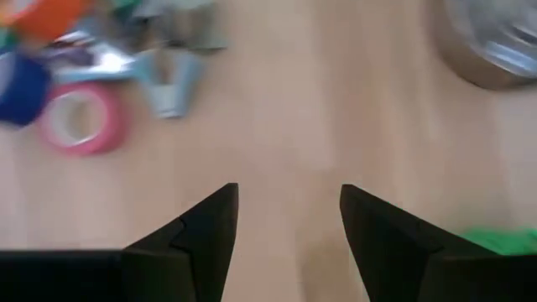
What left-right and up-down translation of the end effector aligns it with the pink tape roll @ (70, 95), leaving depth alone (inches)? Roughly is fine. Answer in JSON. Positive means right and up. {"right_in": -7, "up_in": 1}
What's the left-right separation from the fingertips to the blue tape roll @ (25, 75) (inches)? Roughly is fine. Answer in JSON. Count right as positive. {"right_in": -8}
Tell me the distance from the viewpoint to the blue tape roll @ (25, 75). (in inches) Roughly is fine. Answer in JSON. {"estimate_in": 8}
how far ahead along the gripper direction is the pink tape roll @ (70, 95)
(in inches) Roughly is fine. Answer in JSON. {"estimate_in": 5}
